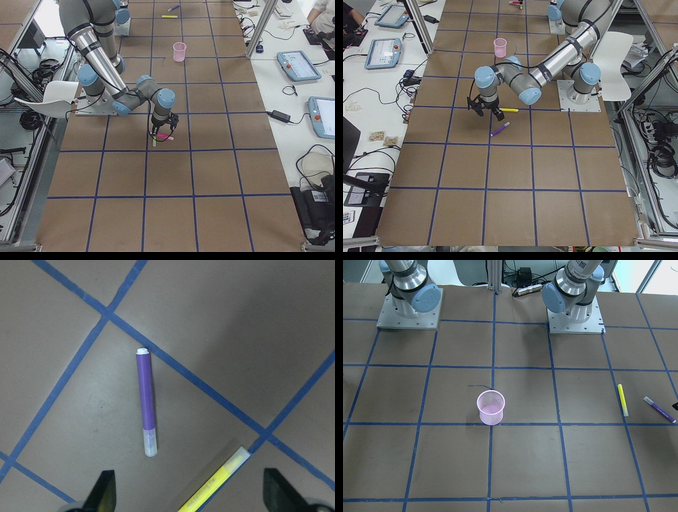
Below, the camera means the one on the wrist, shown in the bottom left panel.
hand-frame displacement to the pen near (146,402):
left 4 cm, up 2 cm, forward 14 cm
